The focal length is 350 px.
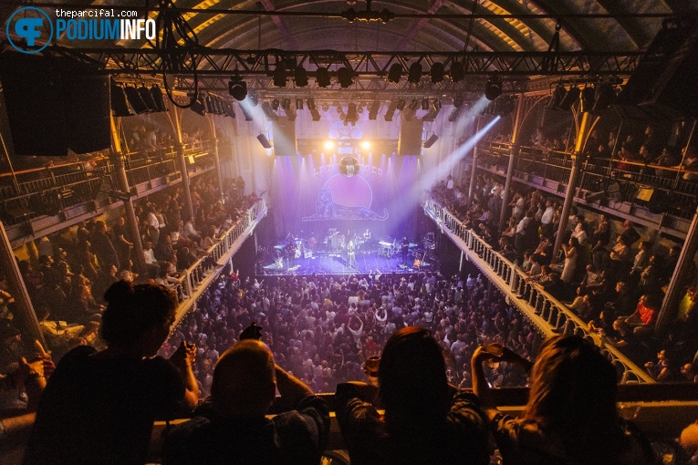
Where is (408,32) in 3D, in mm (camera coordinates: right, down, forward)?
(2492, -8417, 14664)

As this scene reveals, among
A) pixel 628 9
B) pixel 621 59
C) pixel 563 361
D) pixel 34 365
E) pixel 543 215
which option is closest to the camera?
pixel 563 361

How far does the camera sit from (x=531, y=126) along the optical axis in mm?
16984

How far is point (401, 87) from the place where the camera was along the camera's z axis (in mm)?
16203

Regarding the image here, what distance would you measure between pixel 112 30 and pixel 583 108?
12.1 meters

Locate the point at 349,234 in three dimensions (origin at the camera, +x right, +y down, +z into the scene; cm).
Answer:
(0, 17, 2570)

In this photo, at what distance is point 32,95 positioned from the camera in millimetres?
5598

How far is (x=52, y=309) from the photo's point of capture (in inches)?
321

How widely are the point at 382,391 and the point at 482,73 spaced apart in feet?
29.2

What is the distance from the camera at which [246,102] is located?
655 inches

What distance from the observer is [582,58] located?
33.4 ft

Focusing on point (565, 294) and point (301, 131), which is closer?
point (565, 294)

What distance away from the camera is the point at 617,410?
1.54 m

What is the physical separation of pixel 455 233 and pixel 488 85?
9.39 meters

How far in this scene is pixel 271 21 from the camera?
1327cm

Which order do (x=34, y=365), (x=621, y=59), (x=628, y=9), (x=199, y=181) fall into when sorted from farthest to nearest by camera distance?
(x=199, y=181), (x=621, y=59), (x=628, y=9), (x=34, y=365)

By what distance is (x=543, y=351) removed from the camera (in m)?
1.68

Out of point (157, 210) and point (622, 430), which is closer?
point (622, 430)

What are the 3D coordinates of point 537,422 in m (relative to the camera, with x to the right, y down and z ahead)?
(0.84, 0.85, 1.56)

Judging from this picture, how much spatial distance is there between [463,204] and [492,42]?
7.67 meters

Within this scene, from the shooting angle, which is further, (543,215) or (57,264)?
(543,215)

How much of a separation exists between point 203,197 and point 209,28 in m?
8.08

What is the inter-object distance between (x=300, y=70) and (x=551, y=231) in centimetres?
994
